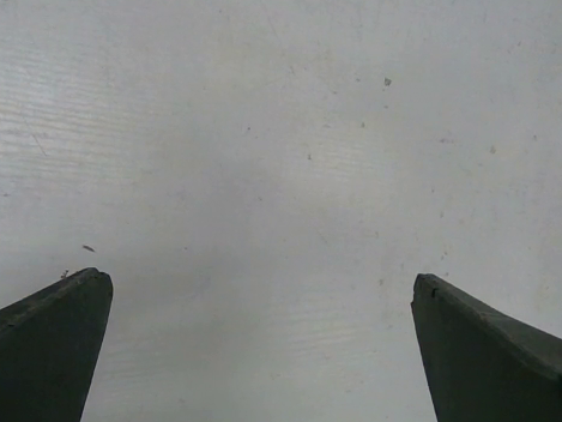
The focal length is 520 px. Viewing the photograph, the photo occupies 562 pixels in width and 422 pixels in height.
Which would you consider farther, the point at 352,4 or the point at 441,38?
the point at 441,38

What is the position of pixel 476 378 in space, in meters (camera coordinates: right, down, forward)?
(0.038, 0.033, 0.101)

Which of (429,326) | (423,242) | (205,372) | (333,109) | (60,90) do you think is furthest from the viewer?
(423,242)

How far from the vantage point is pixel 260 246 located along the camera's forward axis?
10.29 inches

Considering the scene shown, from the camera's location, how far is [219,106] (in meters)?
0.252

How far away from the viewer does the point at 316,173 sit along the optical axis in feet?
0.909

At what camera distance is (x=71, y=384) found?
0.122 m

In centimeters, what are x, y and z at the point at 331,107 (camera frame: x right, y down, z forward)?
(2.7, -5.6, 28.2)

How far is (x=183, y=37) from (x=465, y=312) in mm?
189

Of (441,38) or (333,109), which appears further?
(441,38)

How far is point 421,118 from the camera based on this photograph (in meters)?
0.312

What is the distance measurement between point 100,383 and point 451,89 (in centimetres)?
25.8

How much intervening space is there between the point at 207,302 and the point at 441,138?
0.175 metres

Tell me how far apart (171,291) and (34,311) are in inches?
5.32

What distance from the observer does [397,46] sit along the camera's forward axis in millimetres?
303

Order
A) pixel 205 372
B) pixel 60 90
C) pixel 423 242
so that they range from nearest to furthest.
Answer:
pixel 60 90 < pixel 205 372 < pixel 423 242

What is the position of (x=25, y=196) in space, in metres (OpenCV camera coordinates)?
(-0.105, -0.006, 0.212)

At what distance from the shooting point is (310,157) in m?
0.275

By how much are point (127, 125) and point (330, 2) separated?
0.131 meters

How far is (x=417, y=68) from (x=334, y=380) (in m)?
0.187

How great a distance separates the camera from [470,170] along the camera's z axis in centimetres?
33.1

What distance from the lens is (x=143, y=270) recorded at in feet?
0.766

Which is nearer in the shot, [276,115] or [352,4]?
[276,115]
